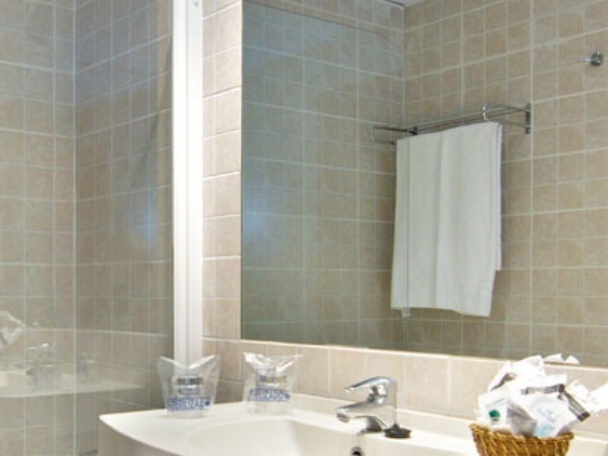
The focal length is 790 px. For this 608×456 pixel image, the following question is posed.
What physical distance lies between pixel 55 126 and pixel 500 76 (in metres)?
1.13

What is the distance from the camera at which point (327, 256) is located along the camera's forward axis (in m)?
1.85

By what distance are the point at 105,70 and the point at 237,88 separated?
0.36 metres

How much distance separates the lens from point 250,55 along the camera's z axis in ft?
6.73

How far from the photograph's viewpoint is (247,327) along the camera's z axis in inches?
78.5

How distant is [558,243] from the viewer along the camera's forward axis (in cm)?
139

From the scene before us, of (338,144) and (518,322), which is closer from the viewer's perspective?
(518,322)

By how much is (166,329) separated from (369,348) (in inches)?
26.3

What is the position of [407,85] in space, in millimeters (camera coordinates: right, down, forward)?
(199, -274, 1670)

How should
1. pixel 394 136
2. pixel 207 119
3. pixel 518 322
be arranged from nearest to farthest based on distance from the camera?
pixel 518 322 → pixel 394 136 → pixel 207 119

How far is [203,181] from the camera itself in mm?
2136

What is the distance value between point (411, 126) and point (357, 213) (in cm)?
24

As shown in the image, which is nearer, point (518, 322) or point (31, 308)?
point (518, 322)

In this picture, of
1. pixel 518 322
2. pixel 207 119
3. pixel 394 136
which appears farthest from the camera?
pixel 207 119

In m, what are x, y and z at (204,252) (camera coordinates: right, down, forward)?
(-0.27, 0.07, 2.13)

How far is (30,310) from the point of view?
75.4 inches

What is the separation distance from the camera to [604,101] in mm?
1362

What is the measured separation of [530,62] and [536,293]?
398mm

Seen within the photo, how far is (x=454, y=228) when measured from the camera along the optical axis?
156 centimetres

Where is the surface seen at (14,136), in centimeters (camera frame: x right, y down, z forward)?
(-72, -22, 195)

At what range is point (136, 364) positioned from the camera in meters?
2.08

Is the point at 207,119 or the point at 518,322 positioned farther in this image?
the point at 207,119

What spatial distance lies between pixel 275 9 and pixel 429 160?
634 millimetres
